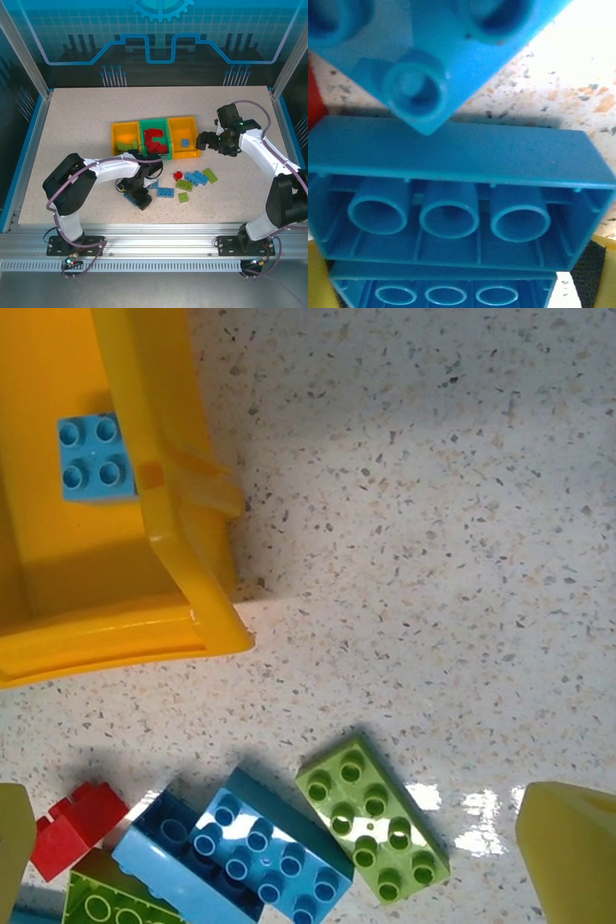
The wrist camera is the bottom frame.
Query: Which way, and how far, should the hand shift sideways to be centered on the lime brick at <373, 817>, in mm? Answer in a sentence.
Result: Taken left-right from the claw, the lime brick at <373, 817> is located 40 millimeters to the right.
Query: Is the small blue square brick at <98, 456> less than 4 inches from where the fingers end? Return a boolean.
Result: false
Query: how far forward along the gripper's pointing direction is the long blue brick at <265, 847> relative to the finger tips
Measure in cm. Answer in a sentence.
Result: The axial distance from the jaws to the long blue brick at <265, 847> is 6.9 centimeters.
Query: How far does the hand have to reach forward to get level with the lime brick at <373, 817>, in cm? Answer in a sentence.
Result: To be level with the lime brick at <373, 817>, the gripper must still advance 7.2 centimeters.
